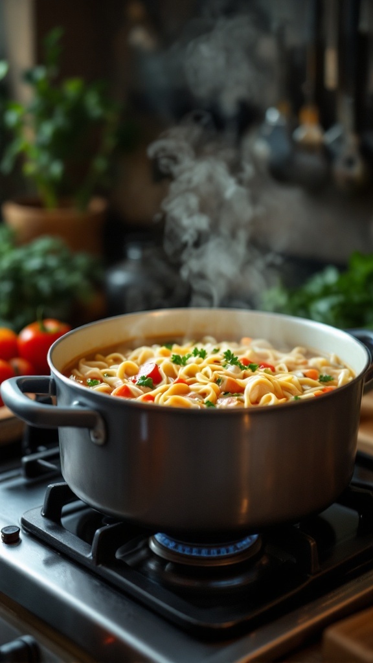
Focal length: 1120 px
Please report the distance between the lens and the red tomato at 40,341. Report lengths in metres.
Answer: approx. 1.290 m
Along whichever side is longest, how long is the pot rim? Report lengths in metres.
Answer: approx. 0.234 m
How long would the stove burner be if I held it up to a ruler? Report lengths in metres.
Answer: approx. 0.082 m
